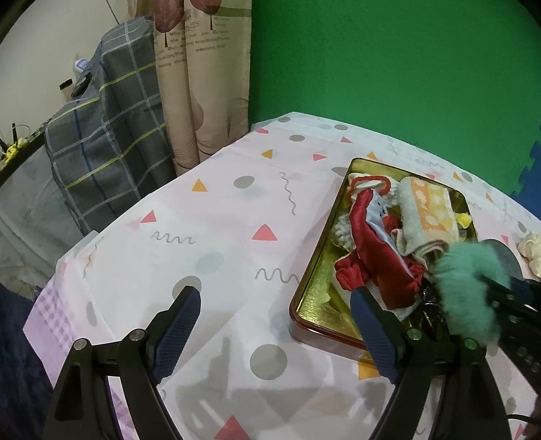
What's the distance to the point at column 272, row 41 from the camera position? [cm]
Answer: 45.8 cm
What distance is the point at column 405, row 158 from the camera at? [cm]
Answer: 36.7 cm
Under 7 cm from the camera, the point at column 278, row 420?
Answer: No
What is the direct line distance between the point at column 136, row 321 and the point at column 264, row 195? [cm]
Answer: 22.2 cm
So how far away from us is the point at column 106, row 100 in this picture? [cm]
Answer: 41.7 cm
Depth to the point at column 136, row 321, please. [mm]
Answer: 177 mm
